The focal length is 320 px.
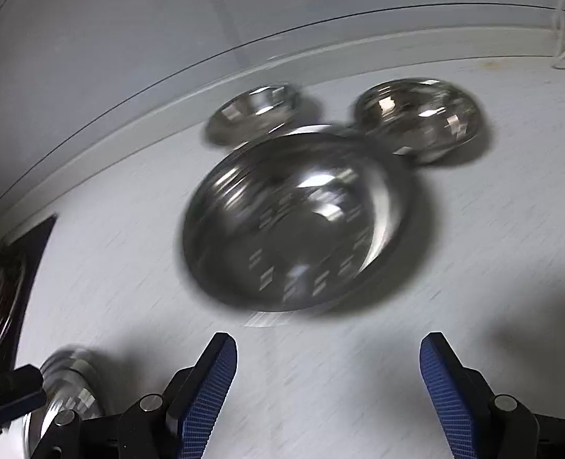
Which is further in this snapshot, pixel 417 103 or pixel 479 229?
pixel 417 103

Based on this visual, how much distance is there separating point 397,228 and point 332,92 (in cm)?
25.7

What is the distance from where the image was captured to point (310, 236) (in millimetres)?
264

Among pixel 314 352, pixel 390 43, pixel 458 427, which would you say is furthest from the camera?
pixel 390 43

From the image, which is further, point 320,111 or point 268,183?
point 320,111

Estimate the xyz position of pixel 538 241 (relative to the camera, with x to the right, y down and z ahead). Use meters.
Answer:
(0.197, 0.005, 0.191)

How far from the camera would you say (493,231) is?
21.1 centimetres

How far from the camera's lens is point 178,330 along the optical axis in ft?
0.855

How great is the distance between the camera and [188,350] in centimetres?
24.6

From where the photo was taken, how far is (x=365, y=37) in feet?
1.213

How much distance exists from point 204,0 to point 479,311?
450 mm

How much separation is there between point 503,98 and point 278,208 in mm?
297

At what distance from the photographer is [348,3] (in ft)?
1.096

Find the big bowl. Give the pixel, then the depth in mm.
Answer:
(297, 222), 277 mm

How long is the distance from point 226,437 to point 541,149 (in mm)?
382

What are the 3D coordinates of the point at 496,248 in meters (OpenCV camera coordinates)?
(0.160, 0.012, 0.202)

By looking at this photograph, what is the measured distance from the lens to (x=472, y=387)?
0.233ft

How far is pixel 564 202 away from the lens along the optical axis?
0.197 metres
